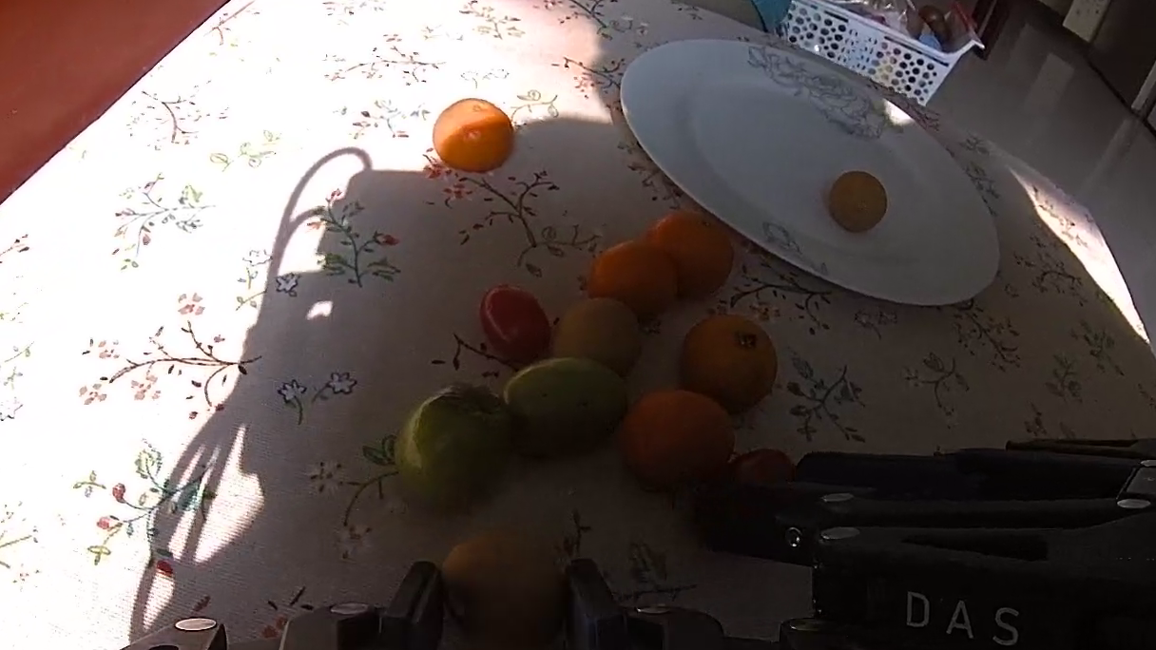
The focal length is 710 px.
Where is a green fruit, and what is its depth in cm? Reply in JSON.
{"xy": [568, 405], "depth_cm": 18.6}
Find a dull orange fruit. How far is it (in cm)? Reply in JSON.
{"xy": [472, 130], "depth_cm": 26.4}
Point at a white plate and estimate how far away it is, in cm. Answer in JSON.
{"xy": [753, 130], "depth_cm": 31.9}
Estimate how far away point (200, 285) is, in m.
0.224
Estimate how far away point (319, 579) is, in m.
0.170
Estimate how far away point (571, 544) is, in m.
0.185
